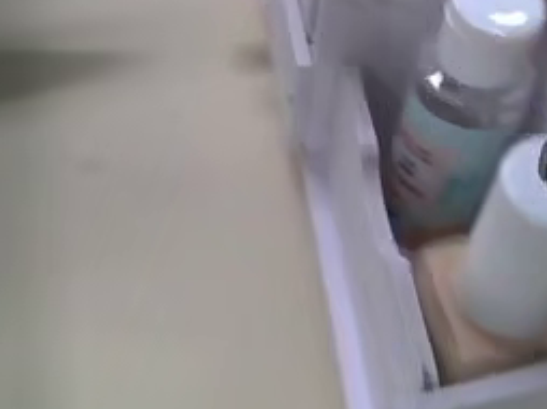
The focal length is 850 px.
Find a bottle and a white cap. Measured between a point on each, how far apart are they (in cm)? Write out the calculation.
Bottle: pixel (470, 95), depth ≈ 20.4 cm
White cap: pixel (494, 9), depth ≈ 19.3 cm
Offset across the image ≈ 2.0 cm
Depth offset = 20.4 − 19.3 = 1.1 cm
Total distance = √(offset across the image² + depth offset²) = √(2.0² + 1.1²) = 2.3 cm
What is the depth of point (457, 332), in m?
0.185
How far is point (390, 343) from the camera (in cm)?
20.0
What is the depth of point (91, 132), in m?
0.307
